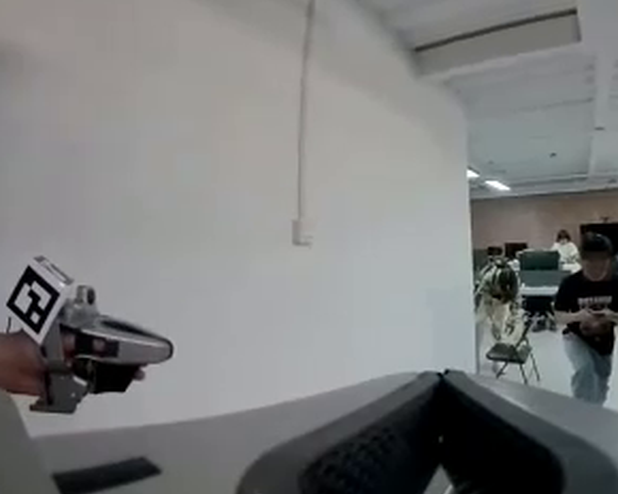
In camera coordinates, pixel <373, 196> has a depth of 165 centimeters.
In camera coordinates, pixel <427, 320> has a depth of 201 centimeters.
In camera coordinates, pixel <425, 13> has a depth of 154 centimeters.
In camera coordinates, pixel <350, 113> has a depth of 152 centimeters.
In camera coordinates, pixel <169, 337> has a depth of 98 centimeters.
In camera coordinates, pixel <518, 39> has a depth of 141 centimeters.
